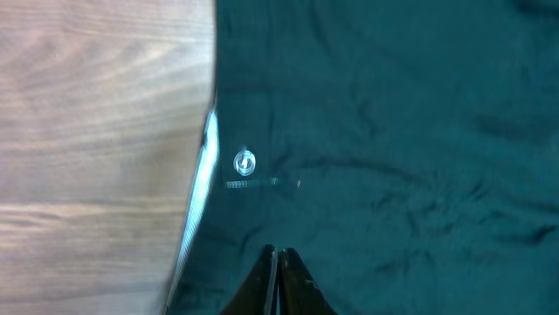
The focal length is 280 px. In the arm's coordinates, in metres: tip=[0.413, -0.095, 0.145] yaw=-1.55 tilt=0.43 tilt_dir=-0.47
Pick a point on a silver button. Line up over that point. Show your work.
Silver button: at (245, 160)
Spot straight below the gripper: (243, 184)
Gap right in the image ≈ 0.002 m
Gap up in the image ≈ 0.020 m
Image right, in the arm's axes = (cos(yaw), sin(yaw)) = (cos(-1.55), sin(-1.55)) = (0.021, -1.000)
Image up, in the arm's axes = (-sin(yaw), cos(yaw)) = (1.000, 0.021)
Move = gap right × image right + gap up × image up = 0.002 × (0.021, -1.000) + 0.020 × (1.000, 0.021) = (0.020, -0.002) m
New position = tip + move = (0.413, -0.095) + (0.020, -0.002) = (0.433, -0.097) m
Length of the move = √(0.020² + (-0.002)²) = 0.02010 m
Lined up to begin with (within 0.02 m)? 0.02010 ≥ 0.02, so no
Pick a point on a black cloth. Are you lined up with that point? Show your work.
Black cloth: at (389, 96)
Spot straight below the gripper: (243, 184)
Gap right in the image ≈ 0.134 m
Gap up in the image ≈ 0.077 m
Image right, in the arm's axes = (cos(yaw), sin(yaw)) = (cos(-1.55), sin(-1.55)) = (0.021, -1.000)
Image up, in the arm's axes = (-sin(yaw), cos(yaw)) = (1.000, 0.021)
Move = gap right × image right + gap up × image up = 0.134 × (0.021, -1.000) + 0.077 × (1.000, 0.021) = (0.080, -0.132) m
New position = tip + move = (0.413, -0.095) + (0.080, -0.132) = (0.493, -0.227) m
Length of the move = √(0.080² + (-0.132)²) = 0.154 m
Lined up (within 0.02 m)? 0.154 ≥ 0.02, so no
